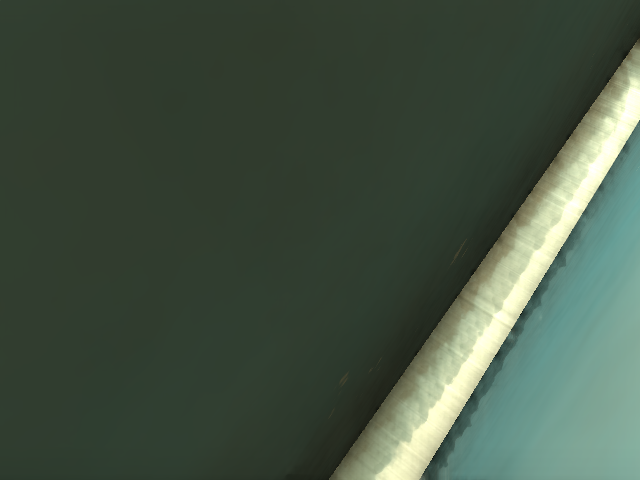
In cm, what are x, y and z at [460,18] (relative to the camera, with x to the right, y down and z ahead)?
(5.4, -8.5, 20.1)

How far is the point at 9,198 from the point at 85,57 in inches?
0.97

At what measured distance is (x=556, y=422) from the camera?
0.532ft

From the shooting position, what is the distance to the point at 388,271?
33.4 centimetres

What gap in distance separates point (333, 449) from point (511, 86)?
0.433 meters

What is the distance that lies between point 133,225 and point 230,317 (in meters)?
0.070

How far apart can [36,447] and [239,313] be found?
0.071 m

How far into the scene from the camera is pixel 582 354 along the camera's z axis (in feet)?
0.616

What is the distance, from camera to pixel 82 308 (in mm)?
108

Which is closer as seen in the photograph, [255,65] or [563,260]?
[255,65]

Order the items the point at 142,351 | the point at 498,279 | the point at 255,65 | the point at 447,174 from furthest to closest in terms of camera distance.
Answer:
the point at 498,279 > the point at 447,174 > the point at 142,351 > the point at 255,65

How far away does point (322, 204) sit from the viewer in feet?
0.608

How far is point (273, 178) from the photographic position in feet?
0.479

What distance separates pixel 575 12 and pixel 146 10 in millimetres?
405

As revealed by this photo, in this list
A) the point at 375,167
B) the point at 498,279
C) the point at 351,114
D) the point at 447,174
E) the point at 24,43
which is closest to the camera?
the point at 24,43

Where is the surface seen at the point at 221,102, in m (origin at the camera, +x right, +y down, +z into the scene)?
(-0.021, -0.029, 0.110)

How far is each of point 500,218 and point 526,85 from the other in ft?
1.393

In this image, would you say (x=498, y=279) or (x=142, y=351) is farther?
(x=498, y=279)

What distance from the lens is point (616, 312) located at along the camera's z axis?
17.7 cm

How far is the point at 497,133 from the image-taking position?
0.394m

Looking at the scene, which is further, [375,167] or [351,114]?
[375,167]

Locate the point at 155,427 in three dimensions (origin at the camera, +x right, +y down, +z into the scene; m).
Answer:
(-0.053, 0.060, 0.169)

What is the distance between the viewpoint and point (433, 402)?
79.2cm
